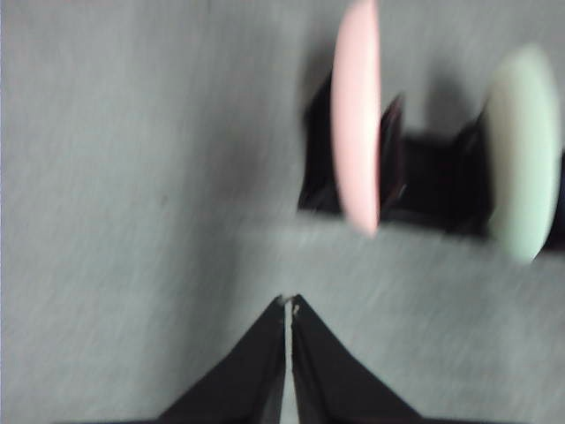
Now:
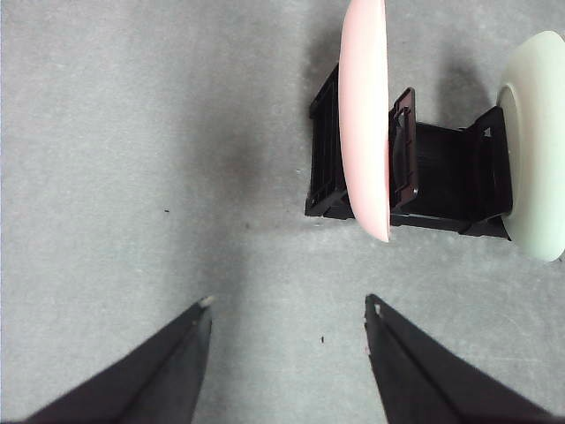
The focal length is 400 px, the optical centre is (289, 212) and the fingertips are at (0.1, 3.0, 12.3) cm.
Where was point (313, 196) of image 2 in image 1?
[306, 192]
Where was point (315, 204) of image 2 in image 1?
[308, 199]
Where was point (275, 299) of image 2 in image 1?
[267, 286]
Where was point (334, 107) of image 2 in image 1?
[327, 108]
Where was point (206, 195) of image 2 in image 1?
[203, 188]
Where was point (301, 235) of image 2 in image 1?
[294, 227]
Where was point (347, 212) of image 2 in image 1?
[338, 208]
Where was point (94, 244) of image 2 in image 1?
[92, 228]
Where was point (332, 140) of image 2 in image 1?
[324, 141]
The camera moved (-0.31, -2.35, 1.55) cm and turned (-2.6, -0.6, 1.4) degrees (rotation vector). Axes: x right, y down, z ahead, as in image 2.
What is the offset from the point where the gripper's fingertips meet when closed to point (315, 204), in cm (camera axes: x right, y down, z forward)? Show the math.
Match in image 1: (308, 199)
Lens distortion: small
Without the rotation = (308, 199) rotated by (2.6, 0.6, -1.4) degrees = (312, 180)
Shift in y = 180 - 204 = -24 px
Pixels from centre = 180 - 212 = -32 px
Depth = (focal length * move down - pixels from centre * move ahead) / shift = (400 * (-2.35) - (-32) * 1.55) / (-24) = (-940 - (-49.6)) / (-24) = -890.4 / (-24) = 37.1 cm
Right of the camera = (x - centre x) * depth / focal length = (315 - 289) * 37.1 / 400 = 2.4 cm
Down from the camera = (y - centre y) * depth / focal length = (204 - 212) * 37.1 / 400 = -0.7 cm
From the fingertips = (right, down, depth) - fingertips = (2.4, -0.7, 37.1) - (0.1, 3.0, 12.3) = (2.3, -3.7, 24.8) cm
Between the fingers? no
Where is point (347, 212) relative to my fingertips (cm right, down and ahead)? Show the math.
Match in image 1: (338, 208)
Lens distortion: small
Without the rotation = (338, 208) rotated by (2.6, 0.6, -1.4) degrees = (342, 189)
Shift in y = 189 - 212 = -23 px
Pixels from centre = 189 - 212 = -23 px
Depth = (focal length * move down - pixels from centre * move ahead) / shift = (400 * (-2.35) - (-23) * 1.55) / (-23) = (-940 - (-35.65)) / (-23) = -904.35 / (-23) = 39.3 cm
Right of the camera = (x - centre x) * depth / focal length = (347 - 289) * 39.3 / 400 = 5.7 cm
Down from the camera = (y - centre y) * depth / focal length = (212 - 212) * 39.3 / 400 = 0.0 cm
From the fingertips = (right, down, depth) - fingertips = (5.7, 0.0, 39.3) - (0.1, 3.0, 12.3) = (5.6, -3.0, 27.0) cm
Between the fingers? no
